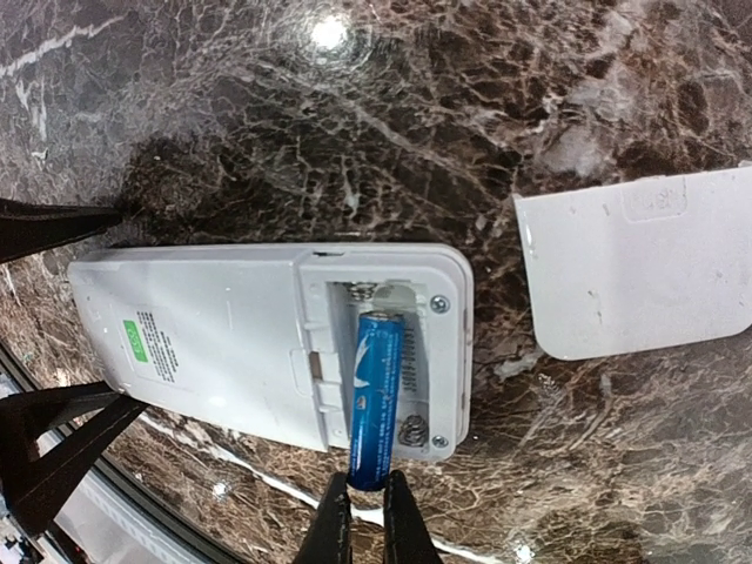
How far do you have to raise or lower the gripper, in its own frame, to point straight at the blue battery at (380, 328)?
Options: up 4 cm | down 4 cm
up 4 cm
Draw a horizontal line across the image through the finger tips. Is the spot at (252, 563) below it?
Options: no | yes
yes
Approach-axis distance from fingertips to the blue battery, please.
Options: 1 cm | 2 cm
1 cm
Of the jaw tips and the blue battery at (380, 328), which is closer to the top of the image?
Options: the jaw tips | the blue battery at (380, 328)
the blue battery at (380, 328)
